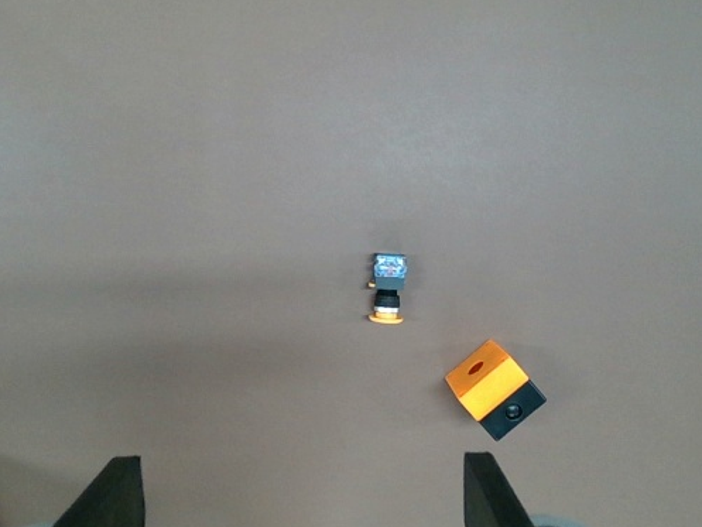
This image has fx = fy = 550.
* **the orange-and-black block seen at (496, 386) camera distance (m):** 0.57
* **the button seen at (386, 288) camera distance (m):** 0.60
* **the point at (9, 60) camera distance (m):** 0.59
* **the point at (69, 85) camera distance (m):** 0.59
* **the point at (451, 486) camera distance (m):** 0.66
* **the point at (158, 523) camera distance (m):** 0.66
